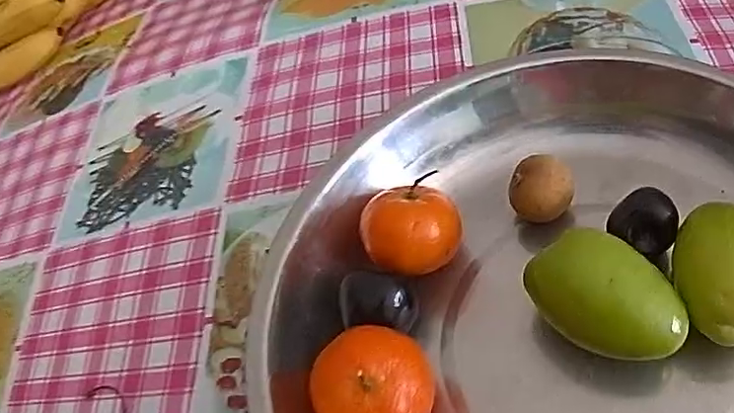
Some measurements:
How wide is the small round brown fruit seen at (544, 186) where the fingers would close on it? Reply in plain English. The estimated width of the small round brown fruit seen at (544, 186) is 2.5 cm.
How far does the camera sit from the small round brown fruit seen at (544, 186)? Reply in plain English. The camera is separated from the small round brown fruit seen at (544, 186) by 22.5 cm.
